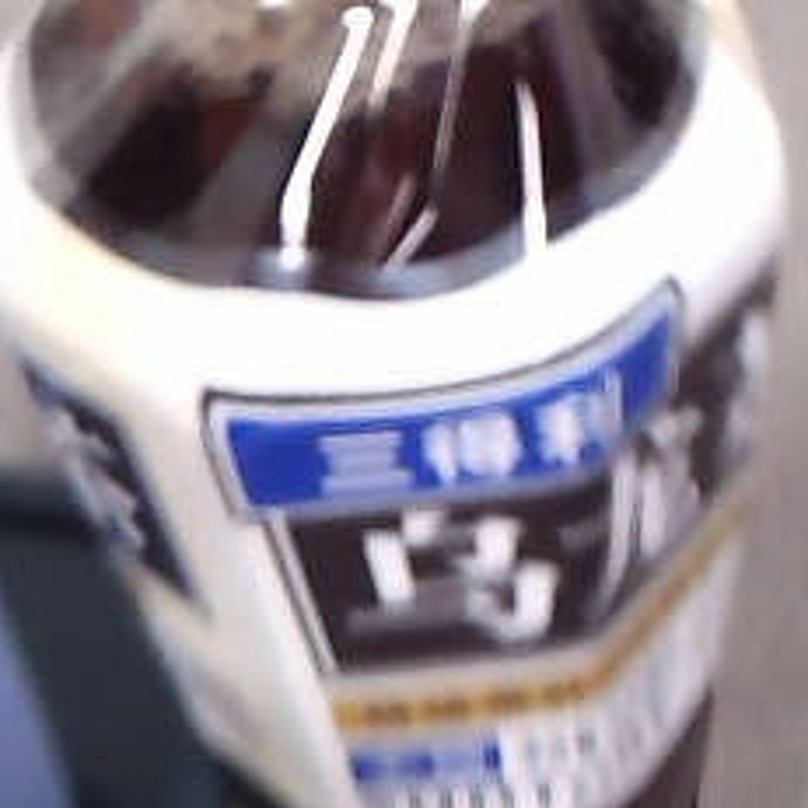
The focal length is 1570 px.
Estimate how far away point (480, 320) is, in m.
0.10
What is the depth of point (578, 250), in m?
0.10
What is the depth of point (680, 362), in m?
0.11
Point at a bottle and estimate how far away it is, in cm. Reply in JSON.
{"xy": [386, 180], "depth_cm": 10.0}
